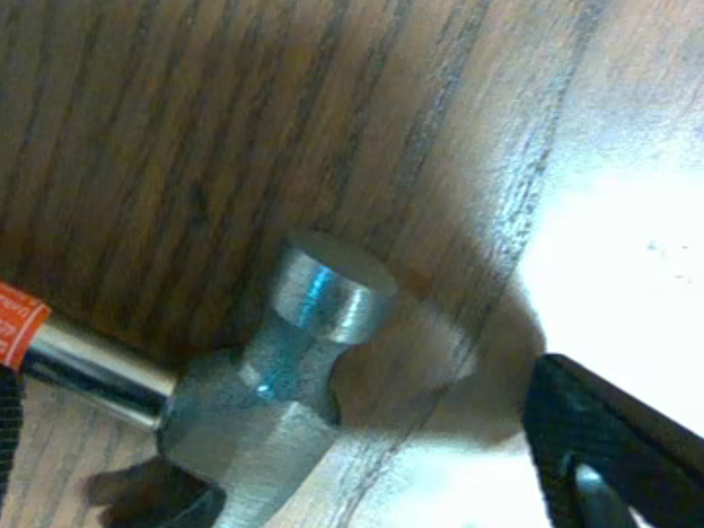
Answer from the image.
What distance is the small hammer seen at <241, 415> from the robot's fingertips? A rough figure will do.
Close to 1 cm.

